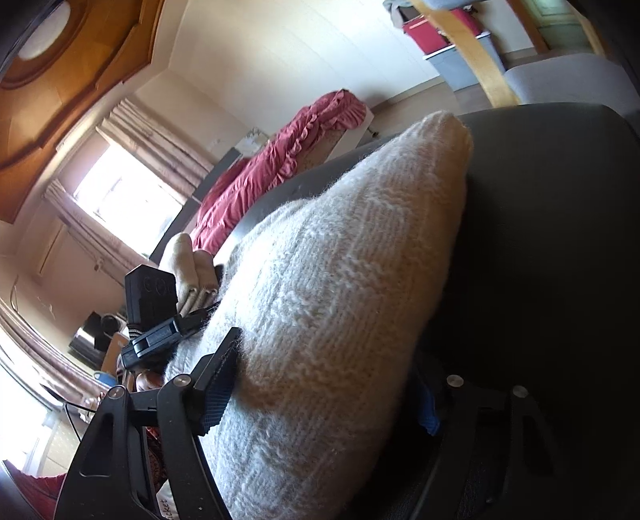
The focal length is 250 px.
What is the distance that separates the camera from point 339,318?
0.078 meters

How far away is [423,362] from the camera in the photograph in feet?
0.256

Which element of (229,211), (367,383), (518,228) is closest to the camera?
(367,383)

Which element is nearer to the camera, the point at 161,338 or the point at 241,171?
the point at 161,338

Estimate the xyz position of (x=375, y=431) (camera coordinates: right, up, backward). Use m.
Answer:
(0.021, -0.057, -0.070)

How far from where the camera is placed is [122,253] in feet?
7.188

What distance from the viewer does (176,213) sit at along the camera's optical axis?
2.763 m

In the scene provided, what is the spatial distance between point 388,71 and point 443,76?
704mm

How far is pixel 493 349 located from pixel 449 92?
2158mm

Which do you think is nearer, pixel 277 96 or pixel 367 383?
pixel 367 383

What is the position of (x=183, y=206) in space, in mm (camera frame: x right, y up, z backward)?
(-1658, 756, -2704)

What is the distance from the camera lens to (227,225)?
3.602 feet

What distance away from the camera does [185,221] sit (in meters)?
2.696

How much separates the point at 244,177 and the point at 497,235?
1491 millimetres

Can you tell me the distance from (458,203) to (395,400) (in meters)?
0.087

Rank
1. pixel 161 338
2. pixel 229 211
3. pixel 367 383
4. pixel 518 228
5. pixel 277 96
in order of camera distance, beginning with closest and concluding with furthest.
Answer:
pixel 367 383, pixel 518 228, pixel 161 338, pixel 229 211, pixel 277 96

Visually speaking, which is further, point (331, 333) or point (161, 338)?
point (161, 338)

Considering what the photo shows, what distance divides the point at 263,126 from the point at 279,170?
8.392 feet

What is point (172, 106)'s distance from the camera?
8.432 ft

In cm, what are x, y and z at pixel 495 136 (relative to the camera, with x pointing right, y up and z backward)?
(15.5, 11.2, -14.6)

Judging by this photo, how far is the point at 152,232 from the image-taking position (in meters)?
2.590

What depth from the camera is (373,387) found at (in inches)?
2.84

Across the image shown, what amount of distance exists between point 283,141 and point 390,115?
127.1cm
